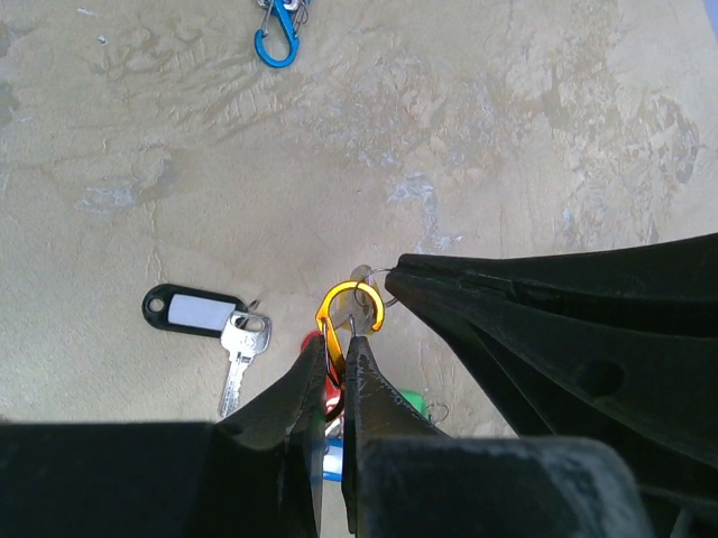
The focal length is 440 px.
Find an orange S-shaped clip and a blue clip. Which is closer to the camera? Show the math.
Orange S-shaped clip: pixel (330, 344), depth ≈ 13.4 cm
Blue clip: pixel (290, 28), depth ≈ 22.5 cm
Comparison: 13.4 < 22.5
Answer: orange S-shaped clip
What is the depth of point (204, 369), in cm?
21.3
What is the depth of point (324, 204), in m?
0.238
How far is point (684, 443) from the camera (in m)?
0.066
